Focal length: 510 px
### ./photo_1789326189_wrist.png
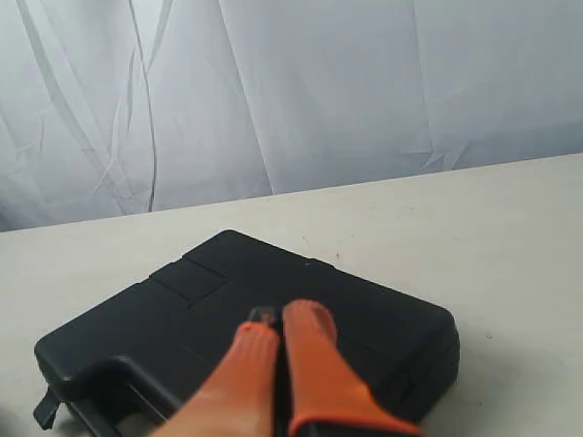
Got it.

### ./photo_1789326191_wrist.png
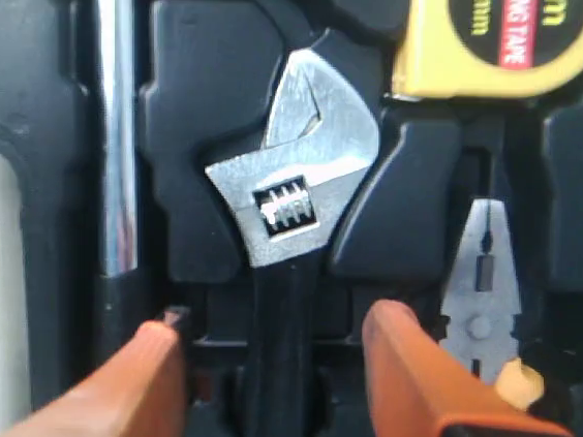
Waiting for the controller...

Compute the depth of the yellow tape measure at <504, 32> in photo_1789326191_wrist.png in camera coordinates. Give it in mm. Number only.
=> 134
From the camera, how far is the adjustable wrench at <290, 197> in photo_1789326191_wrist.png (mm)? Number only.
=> 142
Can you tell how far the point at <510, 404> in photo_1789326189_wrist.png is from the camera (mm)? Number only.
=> 346
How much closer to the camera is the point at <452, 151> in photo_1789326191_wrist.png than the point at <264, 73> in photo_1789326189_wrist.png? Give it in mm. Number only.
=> 559
